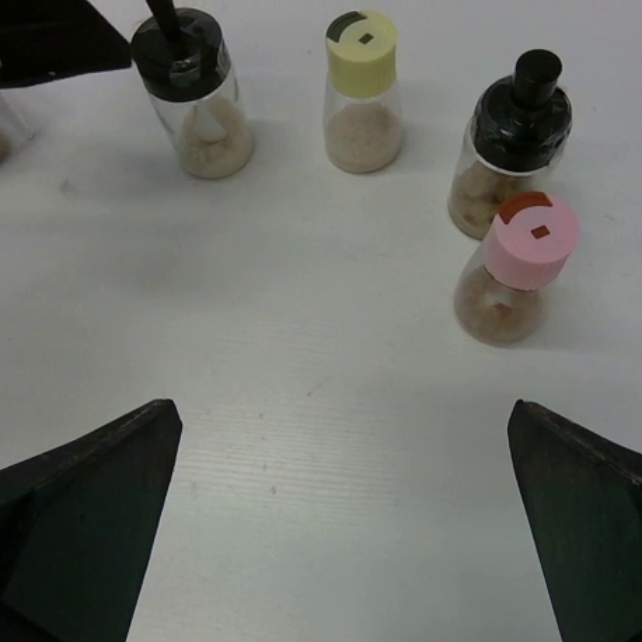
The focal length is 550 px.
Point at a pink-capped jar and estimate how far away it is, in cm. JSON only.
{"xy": [527, 246], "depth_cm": 29.5}
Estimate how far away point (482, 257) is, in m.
0.325
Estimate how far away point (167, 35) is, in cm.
34.8
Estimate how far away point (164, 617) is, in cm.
33.3
